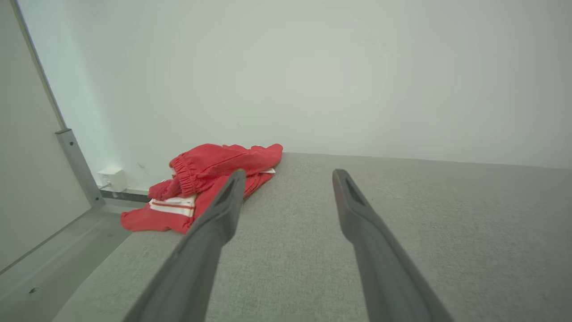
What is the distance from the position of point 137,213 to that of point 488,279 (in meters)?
0.490

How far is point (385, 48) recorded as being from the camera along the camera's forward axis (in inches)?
22.04

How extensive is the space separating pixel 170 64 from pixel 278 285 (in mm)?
738

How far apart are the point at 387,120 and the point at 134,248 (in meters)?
0.662

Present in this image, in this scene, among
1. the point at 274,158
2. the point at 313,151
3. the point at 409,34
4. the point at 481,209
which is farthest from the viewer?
the point at 313,151

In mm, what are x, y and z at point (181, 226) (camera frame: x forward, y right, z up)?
(295, -146, -77)

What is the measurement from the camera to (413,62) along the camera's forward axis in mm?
560

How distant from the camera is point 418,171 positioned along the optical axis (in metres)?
0.421

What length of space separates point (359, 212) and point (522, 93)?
31.07 inches

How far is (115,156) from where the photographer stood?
0.867m

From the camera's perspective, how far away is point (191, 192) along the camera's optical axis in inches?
12.11

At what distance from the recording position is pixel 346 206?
3.37 inches

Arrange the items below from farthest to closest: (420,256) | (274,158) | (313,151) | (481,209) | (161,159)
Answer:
(161,159) > (313,151) > (274,158) > (481,209) > (420,256)

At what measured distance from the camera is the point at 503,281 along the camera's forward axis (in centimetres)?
21.5

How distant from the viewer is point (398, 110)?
616 mm

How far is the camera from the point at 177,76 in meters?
0.686

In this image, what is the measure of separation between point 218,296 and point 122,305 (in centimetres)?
10.6

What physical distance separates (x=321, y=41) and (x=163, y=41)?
48.5cm

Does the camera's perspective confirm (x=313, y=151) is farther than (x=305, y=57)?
Yes

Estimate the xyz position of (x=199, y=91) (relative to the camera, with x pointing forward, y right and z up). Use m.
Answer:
(0.694, -0.287, 0.257)

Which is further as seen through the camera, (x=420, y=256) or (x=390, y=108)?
(x=390, y=108)

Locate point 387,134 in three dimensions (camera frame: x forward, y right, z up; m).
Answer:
(0.649, 0.302, 0.108)

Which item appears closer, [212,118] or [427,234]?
[427,234]
